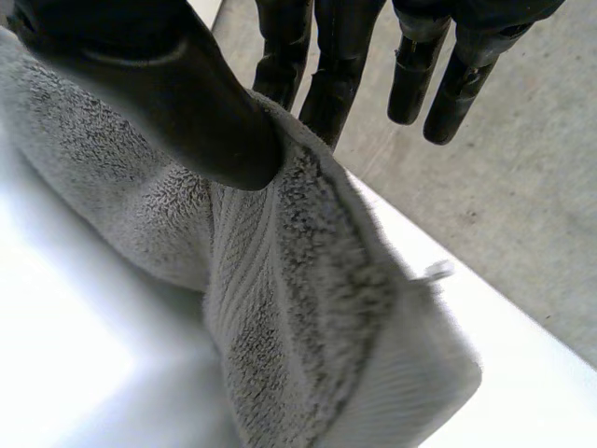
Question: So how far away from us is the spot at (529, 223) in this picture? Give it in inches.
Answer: The camera is 22.9 in from the spot at (529, 223).

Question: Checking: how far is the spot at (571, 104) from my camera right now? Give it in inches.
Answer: Roughly 21.2 in.

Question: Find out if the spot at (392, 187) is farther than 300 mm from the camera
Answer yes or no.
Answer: Yes.

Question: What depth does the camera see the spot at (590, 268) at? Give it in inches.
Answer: I'd say 21.3 in.

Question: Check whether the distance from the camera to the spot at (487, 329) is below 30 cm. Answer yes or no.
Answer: No.

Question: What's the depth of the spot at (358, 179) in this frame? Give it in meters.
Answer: 0.747 m from the camera.

